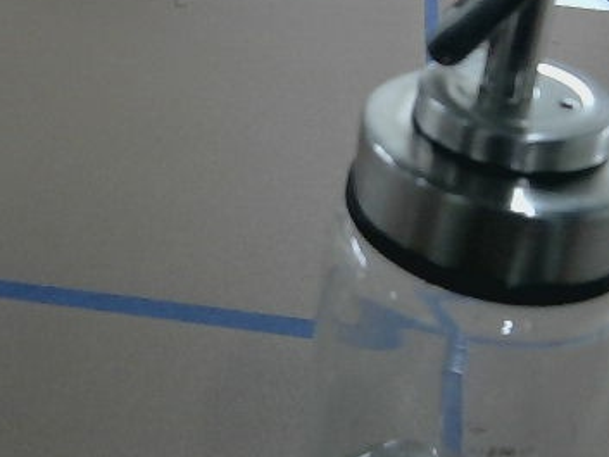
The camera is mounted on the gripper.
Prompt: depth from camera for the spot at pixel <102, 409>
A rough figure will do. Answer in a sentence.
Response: The range from the camera to the spot at pixel <102, 409> is 287 mm.

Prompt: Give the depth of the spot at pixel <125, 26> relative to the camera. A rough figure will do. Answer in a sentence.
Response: The distance between the lens and the spot at pixel <125, 26> is 541 mm.

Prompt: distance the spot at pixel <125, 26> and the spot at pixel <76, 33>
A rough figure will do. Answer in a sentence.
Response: The vector from the spot at pixel <125, 26> to the spot at pixel <76, 33> has a length of 33 mm.

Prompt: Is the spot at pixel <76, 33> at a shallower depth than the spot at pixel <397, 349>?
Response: No.

